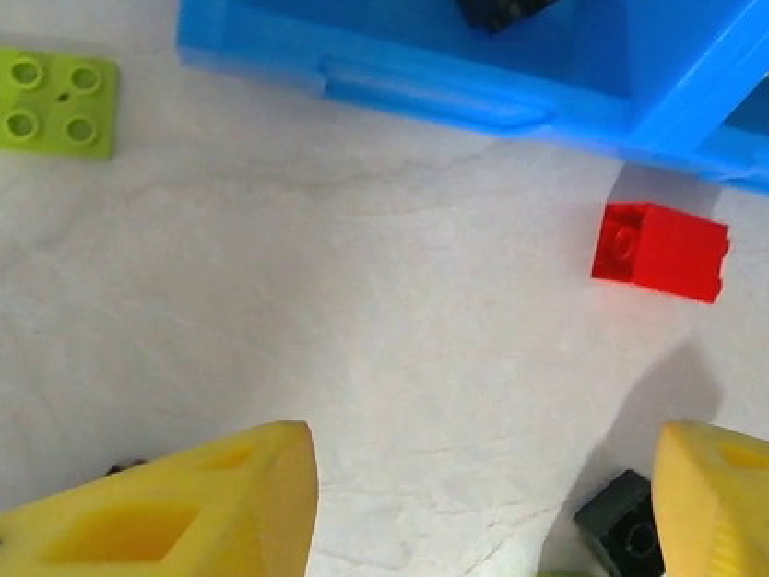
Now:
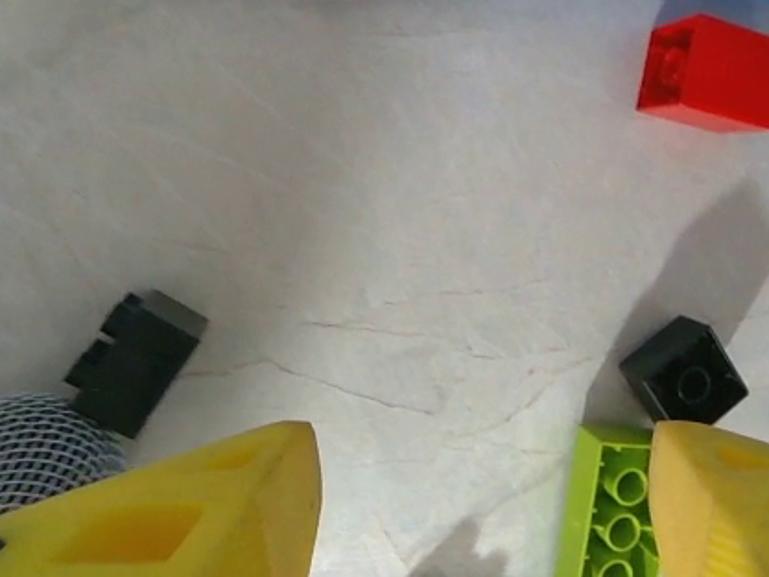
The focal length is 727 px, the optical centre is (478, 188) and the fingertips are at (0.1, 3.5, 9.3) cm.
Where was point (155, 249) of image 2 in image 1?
[141, 419]
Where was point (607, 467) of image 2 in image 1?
out of view
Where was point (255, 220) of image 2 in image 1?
[237, 388]
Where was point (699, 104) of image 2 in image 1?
[649, 282]
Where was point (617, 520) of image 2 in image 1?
out of view
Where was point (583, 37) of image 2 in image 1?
[544, 212]
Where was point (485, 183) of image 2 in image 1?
[452, 348]
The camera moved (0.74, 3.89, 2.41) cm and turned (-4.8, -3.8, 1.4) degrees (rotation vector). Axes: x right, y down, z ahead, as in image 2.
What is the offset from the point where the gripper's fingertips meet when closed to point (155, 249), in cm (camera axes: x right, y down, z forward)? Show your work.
In image 1: (141, 419)
Lens distortion: small
With the camera's turn undone = (141, 419) rotated by (4.8, 3.8, -1.4) degrees = (209, 355)
Parallax in y = 355 − 249 = 106 px
Pixels from centre = 355 − 188 = 167 px
Depth = (focal length × move down − pixels from centre × move ahead) ÷ parallax = (727 × 3.89 − 167 × 2.41) ÷ 106 = (2828.03 − 402.47) ÷ 106 = 2425.56 ÷ 106 = 22.9 cm
Right of the camera = (x − centre x) × depth ÷ focal length = (155 − 478) × 22.9 ÷ 727 = -10.2 cm
Down from the camera = (y − centre y) × depth ÷ focal length = (249 − 188) × 22.9 ÷ 727 = 1.9 cm
Offset = (right, down, depth) − fingertips = (-10.2, 1.9, 22.9) − (0.1, 3.5, 9.3) = (-10.3, -1.6, 13.6) cm
Is that point where the fingertips would close? no
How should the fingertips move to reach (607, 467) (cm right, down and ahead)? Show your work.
In image 1: out of view, so can't triangulate
Estimated depth ≈ 24.9 cm
Right of the camera = (x − centre x) × depth ÷ focal length = (607 − 478) × 24.9 ÷ 727 = 4.4 cm
Down from the camera = (y − centre y) × depth ÷ focal length = (467 − 188) × 24.9 ÷ 727 = 9.6 cm
Offset = (right, down, depth) − fingertips = (4.4, 9.6, 24.9) − (0.1, 3.5, 9.3) = (4.3, 6.1, 15.6) cm
Is that point where the fingertips would close? no
